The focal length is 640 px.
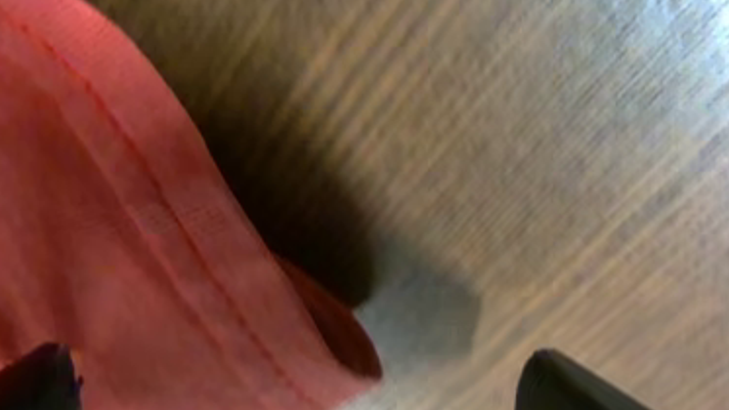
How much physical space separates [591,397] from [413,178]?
0.116 feet

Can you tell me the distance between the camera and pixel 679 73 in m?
0.088

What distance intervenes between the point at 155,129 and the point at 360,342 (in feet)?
0.134

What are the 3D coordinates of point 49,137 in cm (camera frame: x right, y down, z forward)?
(-4.2, -0.9, 8.0)

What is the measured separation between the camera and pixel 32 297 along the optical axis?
0.093 m

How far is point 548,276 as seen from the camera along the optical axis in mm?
105

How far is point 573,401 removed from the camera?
83 millimetres

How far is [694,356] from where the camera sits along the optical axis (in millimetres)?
117

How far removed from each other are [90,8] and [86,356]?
54 mm

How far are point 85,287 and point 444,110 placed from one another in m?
0.058

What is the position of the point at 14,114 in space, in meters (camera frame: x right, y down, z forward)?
(-0.046, -0.012, 0.078)

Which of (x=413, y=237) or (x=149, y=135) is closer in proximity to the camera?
(x=149, y=135)

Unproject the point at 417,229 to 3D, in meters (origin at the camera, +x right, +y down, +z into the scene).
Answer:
(0.008, 0.004, 0.098)

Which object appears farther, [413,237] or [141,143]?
[413,237]

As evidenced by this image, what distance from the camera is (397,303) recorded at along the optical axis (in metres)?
0.106

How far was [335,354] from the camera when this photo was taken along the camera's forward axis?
0.285ft

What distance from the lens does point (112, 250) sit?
3.40 inches

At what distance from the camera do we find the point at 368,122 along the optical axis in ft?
0.287

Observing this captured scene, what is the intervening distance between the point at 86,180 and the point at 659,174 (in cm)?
8.1

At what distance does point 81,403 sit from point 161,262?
0.034 m
